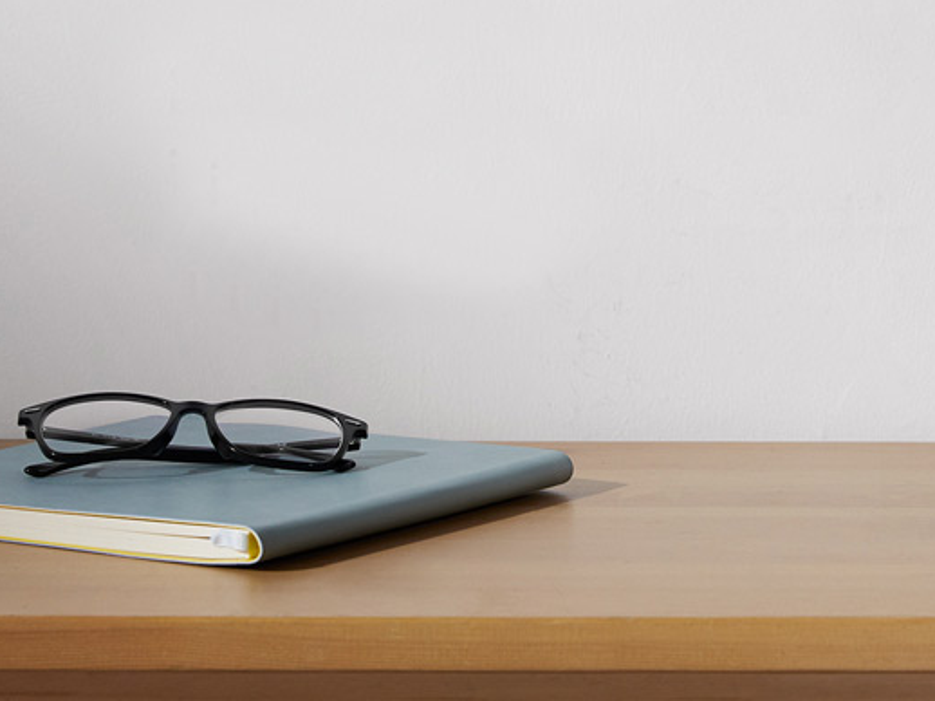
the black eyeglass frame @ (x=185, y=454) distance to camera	83.1 centimeters
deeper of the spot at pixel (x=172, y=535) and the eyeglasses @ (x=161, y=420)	The eyeglasses @ (x=161, y=420)
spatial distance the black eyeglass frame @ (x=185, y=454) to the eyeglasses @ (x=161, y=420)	8.2 centimeters
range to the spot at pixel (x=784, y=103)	97.5 centimeters
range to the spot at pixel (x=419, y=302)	99.4 centimeters
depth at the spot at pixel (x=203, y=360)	100.4 centimeters
